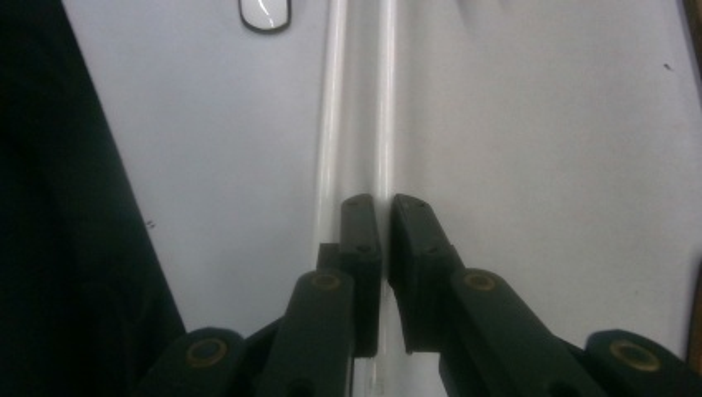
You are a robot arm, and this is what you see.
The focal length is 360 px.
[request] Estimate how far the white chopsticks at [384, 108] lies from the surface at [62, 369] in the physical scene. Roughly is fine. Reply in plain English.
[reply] Roughly 17 centimeters in a straight line.
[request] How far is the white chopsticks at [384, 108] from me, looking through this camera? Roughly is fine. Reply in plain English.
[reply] Roughly 12 centimeters from the viewpoint.
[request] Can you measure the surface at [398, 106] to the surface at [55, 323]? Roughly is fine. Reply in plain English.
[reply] That's roughly 17 centimeters.
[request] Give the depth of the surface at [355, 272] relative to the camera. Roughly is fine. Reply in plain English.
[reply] Maybe 8 centimeters.
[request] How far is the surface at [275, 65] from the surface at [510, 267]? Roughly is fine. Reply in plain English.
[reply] ~11 centimeters
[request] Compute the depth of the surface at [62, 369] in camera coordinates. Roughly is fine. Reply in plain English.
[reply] The camera is 15 centimeters from the surface at [62, 369].
